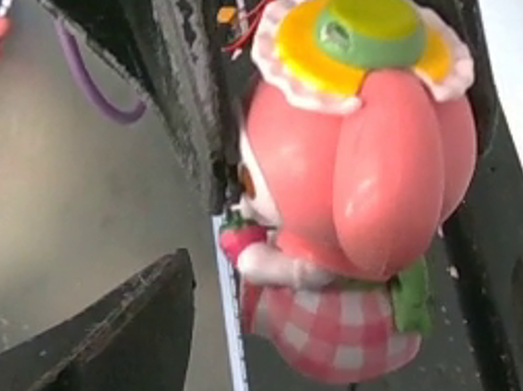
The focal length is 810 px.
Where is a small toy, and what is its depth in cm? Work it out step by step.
Pixel: (356, 137)
Edge pixels: (240, 166), (458, 202)
Apparent span = √((458 - 240)² + (202 - 166)²) = 221 px
Actual span ≈ 3.2 cm
Distance from the camera = focal length × actual span / apparent span = 810 × 3.2 / 221 = 11.7 cm
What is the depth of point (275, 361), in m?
0.381
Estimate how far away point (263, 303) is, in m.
0.132
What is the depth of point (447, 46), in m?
0.122
